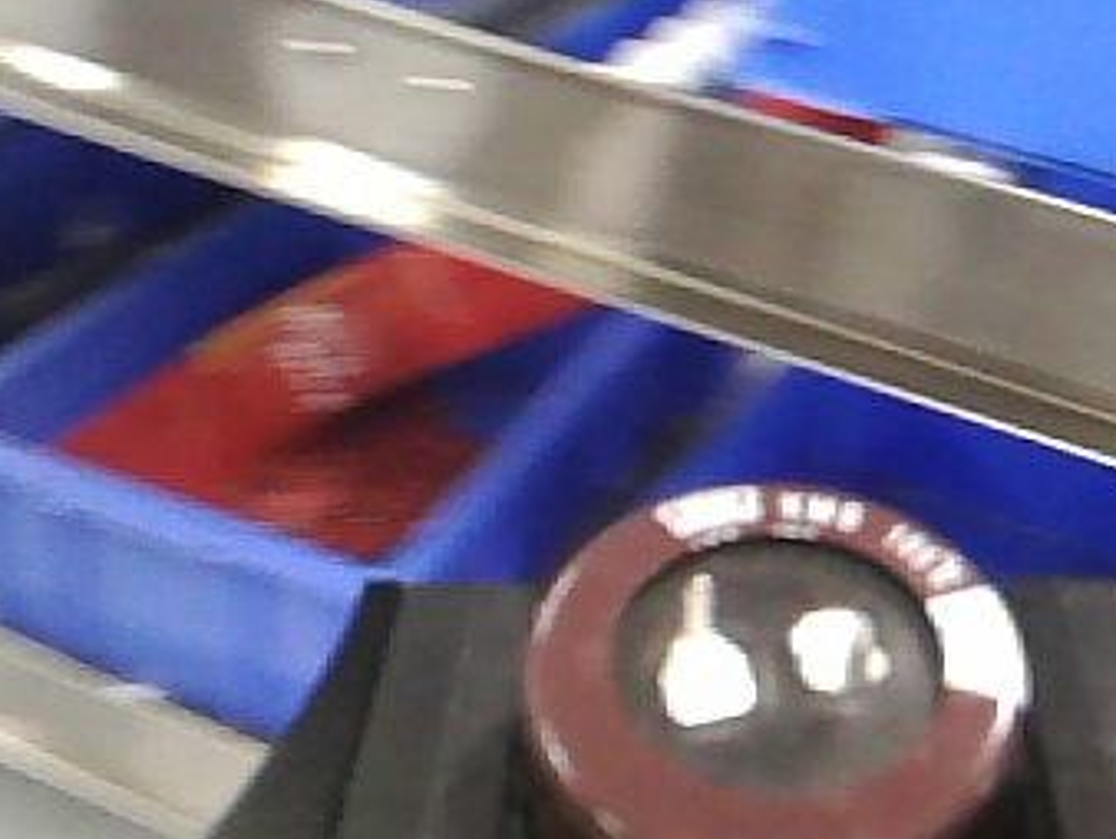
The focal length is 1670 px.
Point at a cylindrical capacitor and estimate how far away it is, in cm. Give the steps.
Position in the image: (777, 682)
Edges: (539, 794), (998, 794)
Size in pixels = 998 − 539 = 459 px
Real size ≈ 2.3 cm
Depth = focal length × real size / size in pixels = 1670 × 2.3 / 459 = 8.4 cm
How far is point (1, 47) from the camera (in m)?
0.683
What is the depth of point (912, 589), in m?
0.094
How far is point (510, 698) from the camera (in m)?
0.095
